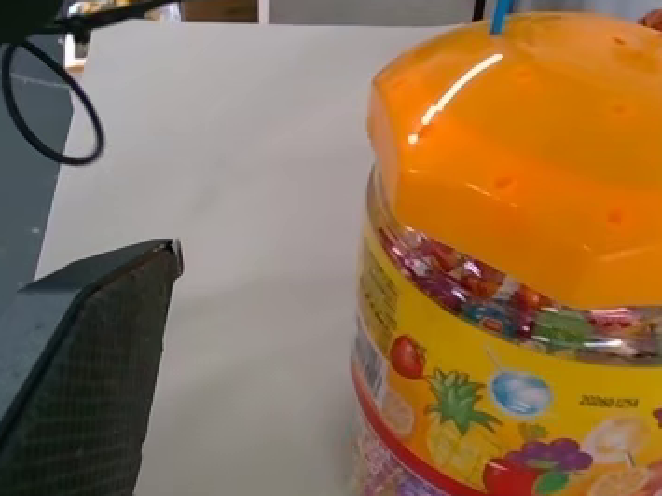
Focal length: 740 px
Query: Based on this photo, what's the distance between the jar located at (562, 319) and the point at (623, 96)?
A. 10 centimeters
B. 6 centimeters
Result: B
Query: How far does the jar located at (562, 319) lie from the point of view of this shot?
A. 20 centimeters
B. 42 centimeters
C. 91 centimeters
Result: A
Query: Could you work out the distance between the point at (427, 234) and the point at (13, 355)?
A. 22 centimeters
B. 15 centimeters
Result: B
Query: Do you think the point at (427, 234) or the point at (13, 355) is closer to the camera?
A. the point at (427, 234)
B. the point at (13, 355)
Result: B
